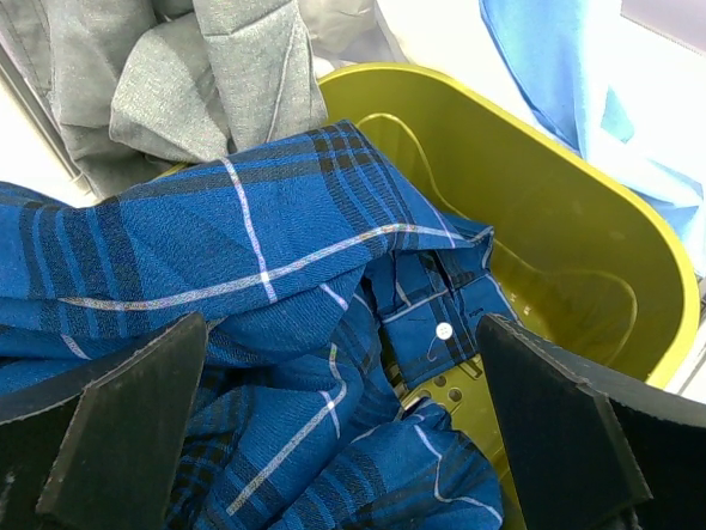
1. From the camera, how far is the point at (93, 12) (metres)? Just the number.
0.242
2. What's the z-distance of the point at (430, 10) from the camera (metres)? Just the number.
0.302
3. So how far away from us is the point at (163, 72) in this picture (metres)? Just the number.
0.251
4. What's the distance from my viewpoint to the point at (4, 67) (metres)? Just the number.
0.336
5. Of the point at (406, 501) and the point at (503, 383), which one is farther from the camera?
point at (406, 501)
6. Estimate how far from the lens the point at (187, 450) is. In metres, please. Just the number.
0.216
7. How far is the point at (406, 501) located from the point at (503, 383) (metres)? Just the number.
0.103
